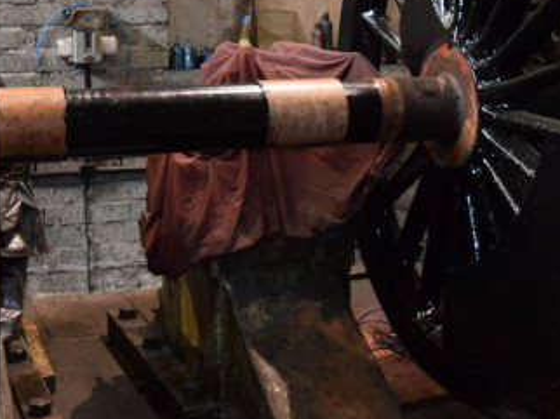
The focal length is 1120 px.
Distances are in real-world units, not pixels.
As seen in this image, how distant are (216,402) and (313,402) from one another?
16.9 inches

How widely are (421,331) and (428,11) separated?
844 mm

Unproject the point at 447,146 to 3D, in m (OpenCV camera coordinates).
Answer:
(0.42, -0.16, 2.81)

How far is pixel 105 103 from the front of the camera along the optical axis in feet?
7.93

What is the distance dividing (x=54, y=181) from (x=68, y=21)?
2.50 ft

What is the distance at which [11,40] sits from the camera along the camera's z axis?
5134mm

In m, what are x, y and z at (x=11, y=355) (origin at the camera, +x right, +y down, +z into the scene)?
(-0.86, 0.47, 3.64)

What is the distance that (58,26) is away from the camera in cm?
520

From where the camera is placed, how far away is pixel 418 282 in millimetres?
3146

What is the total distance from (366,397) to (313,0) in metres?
3.35

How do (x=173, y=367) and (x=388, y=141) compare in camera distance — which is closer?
(x=388, y=141)

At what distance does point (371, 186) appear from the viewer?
10.3 feet

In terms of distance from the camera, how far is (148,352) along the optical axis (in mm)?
3754

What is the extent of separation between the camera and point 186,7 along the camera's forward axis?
5658mm

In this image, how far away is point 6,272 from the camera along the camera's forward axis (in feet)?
12.1

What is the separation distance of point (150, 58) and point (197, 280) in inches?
87.0

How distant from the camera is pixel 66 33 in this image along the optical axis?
5214 millimetres

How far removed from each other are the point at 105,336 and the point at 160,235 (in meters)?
1.21

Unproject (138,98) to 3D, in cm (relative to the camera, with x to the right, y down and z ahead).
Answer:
(-31, -24, 244)
